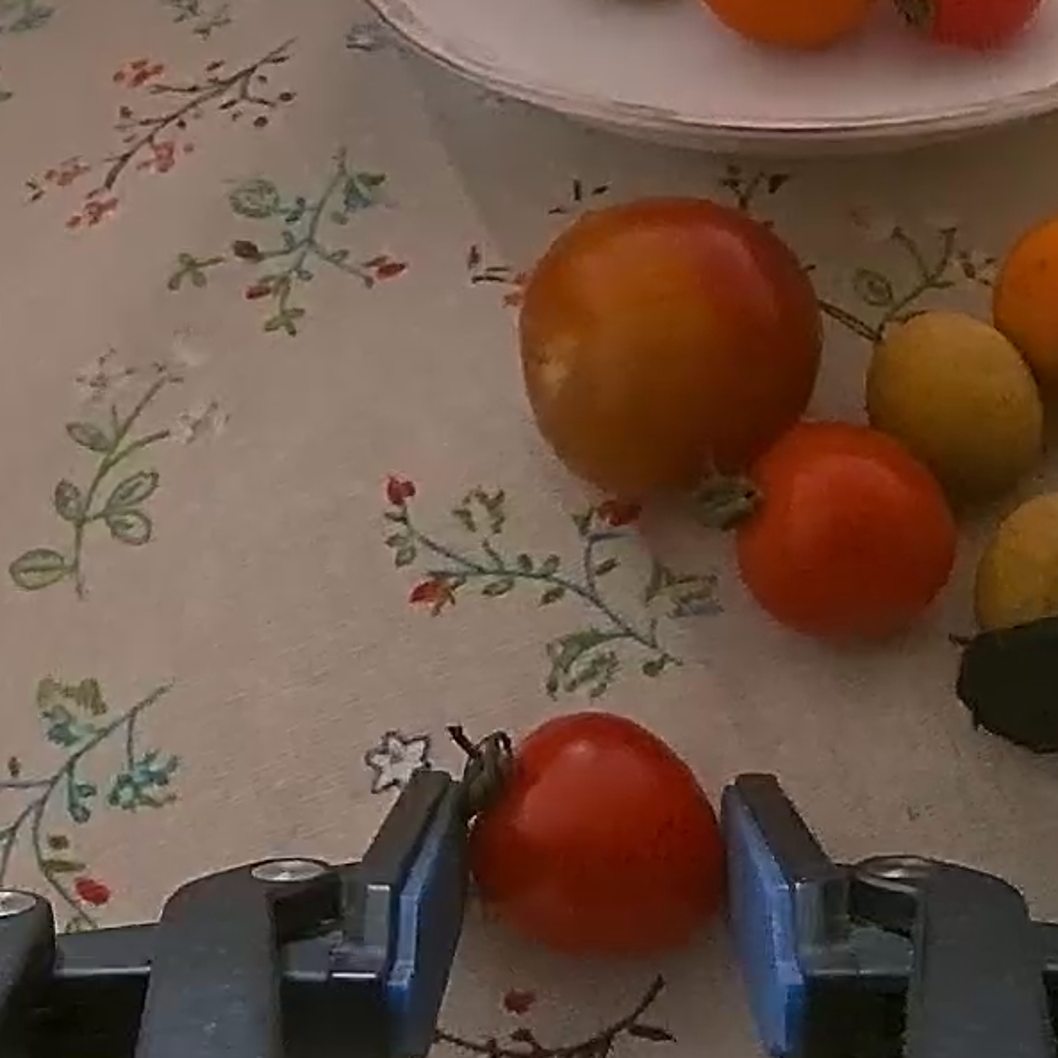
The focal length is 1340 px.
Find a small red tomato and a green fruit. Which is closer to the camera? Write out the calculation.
Small red tomato: pixel (600, 832), depth ≈ 14.4 cm
Green fruit: pixel (957, 404), depth ≈ 18.3 cm
Compare the depths: 14.4 < 18.3
Answer: small red tomato
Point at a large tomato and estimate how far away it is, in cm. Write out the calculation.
Location: (671, 347)
Edge pixels: (525, 378), (819, 313)
Size in pixels = √((819 - 525)² + (378 - 313)²) = 301 px
True size ≈ 4.2 cm
Depth = focal length · true size / size in pixels = 1340 · 4.2 / 301 = 18.7 cm
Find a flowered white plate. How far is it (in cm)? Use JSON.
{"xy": [502, 16], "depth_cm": 24.8}
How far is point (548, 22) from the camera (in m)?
0.25
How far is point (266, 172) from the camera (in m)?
0.24
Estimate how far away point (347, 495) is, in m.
0.21
